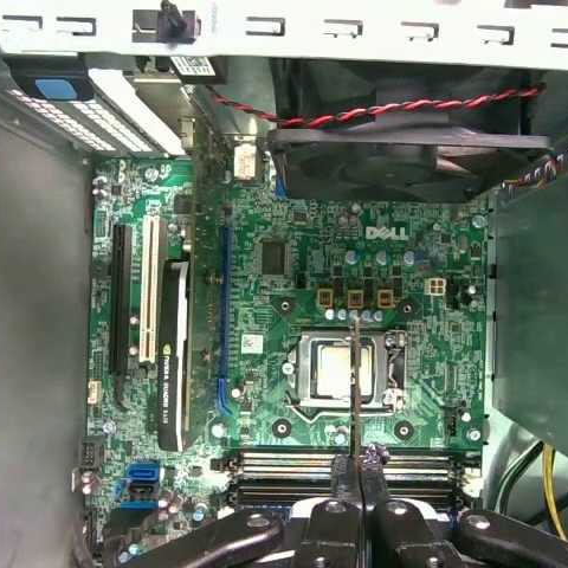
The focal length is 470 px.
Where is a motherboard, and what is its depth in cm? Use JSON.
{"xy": [232, 286], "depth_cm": 28.9}
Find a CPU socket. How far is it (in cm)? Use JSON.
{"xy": [320, 360], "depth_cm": 28.4}
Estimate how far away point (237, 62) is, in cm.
13.8
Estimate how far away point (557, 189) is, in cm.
22.3
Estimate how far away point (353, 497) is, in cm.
11.9
